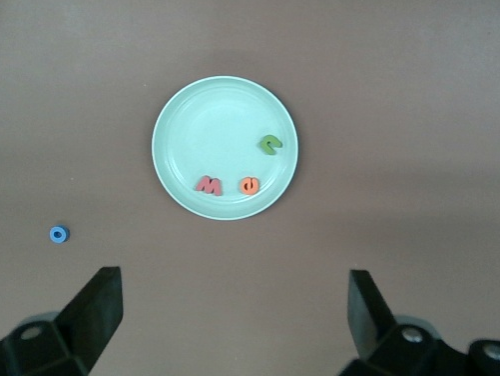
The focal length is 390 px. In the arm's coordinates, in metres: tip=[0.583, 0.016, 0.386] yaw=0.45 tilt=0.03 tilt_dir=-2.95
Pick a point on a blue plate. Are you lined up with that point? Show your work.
Blue plate: at (212, 128)
Going straight down, the gripper lands at: (260, 150)
Gap right in the image ≈ -0.067 m
Gap up in the image ≈ 0.031 m
Image right, in the arm's axes = (cos(yaw), sin(yaw)) = (cos(0.45), sin(0.45)) = (0.900, 0.435)
Image up, in the arm's axes = (-sin(yaw), cos(yaw)) = (-0.435, 0.900)
Move = gap right × image right + gap up × image up = -0.067 × (0.900, 0.435) + 0.031 × (-0.435, 0.900) = (-0.074, -0.001) m
Goal = tip + move = (0.583, 0.016) + (-0.074, -0.001) = (0.509, 0.015) m
Distance to move = √((-0.074)² + (-0.001)²) = 0.074 m
Lined up (within 0.02 m)? 0.074 ≥ 0.02, so no
